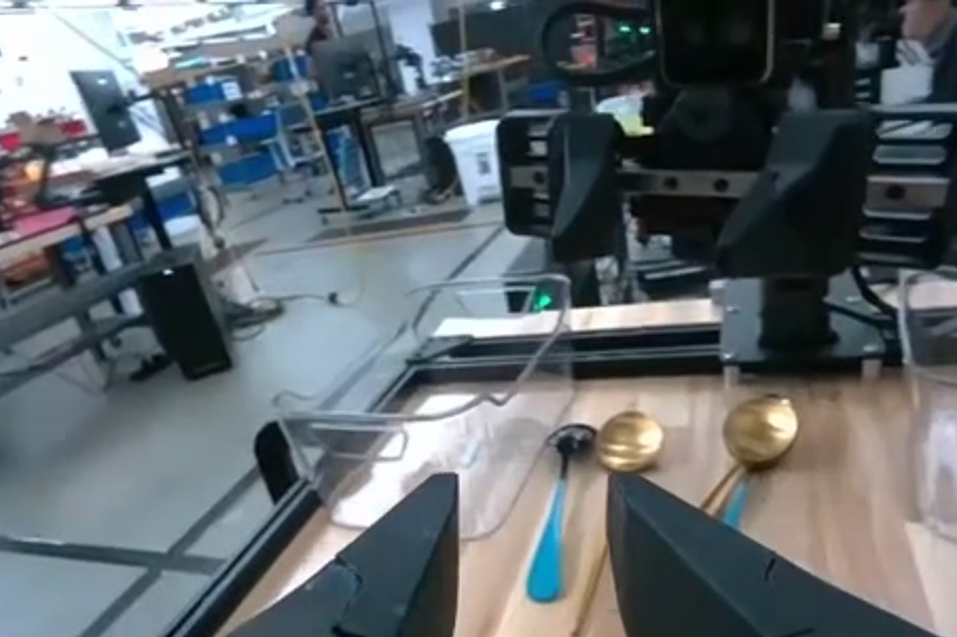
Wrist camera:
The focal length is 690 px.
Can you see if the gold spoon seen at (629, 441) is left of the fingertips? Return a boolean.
False
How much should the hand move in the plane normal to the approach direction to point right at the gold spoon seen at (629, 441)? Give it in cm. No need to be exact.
Right: 10 centimetres, then down: 16 centimetres.
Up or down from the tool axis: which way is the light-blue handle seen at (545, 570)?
Down.
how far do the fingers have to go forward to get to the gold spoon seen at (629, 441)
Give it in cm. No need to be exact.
38 centimetres.
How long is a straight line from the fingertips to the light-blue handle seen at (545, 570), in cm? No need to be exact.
34 centimetres.
